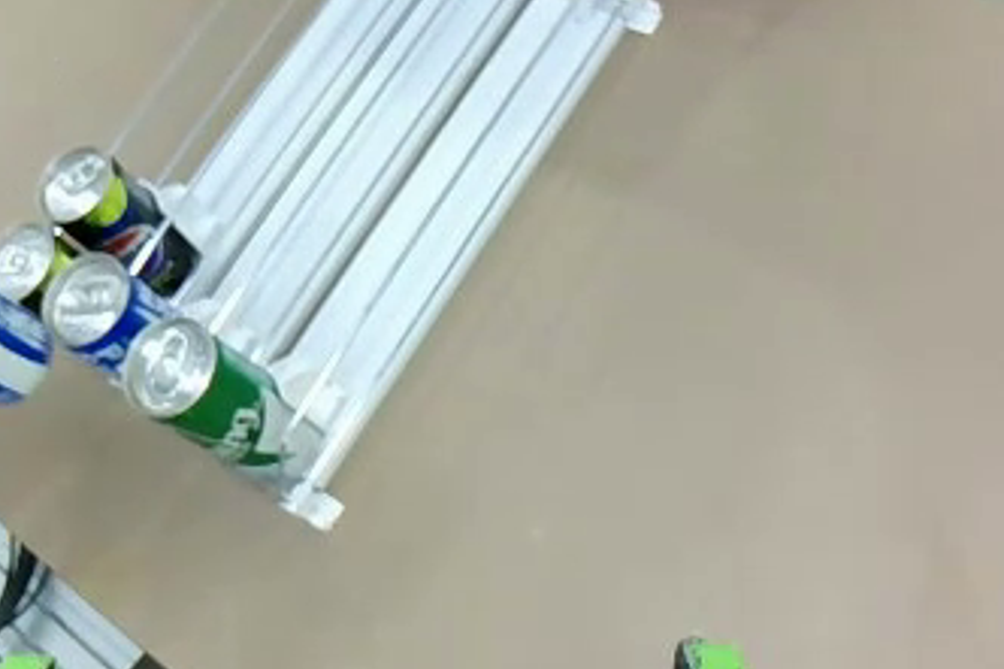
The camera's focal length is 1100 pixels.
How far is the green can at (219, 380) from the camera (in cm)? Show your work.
True span ~ 4.7 cm
Opposite edges: (187, 434), (237, 351)
Apparent span = sqrt((237 - 187)**2 + (434 - 351)**2) = 97 px
Distance from the camera = focal length * true span / apparent span = 1100 * 4.7 / 97 = 53.3 cm
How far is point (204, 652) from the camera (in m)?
0.613
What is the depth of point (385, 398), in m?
0.632
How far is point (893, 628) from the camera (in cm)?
49.0
